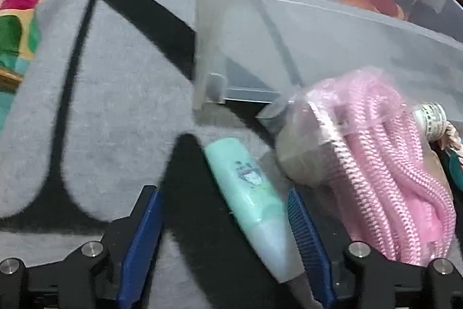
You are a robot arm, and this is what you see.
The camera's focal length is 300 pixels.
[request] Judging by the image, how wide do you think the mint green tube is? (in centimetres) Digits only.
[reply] 2.1
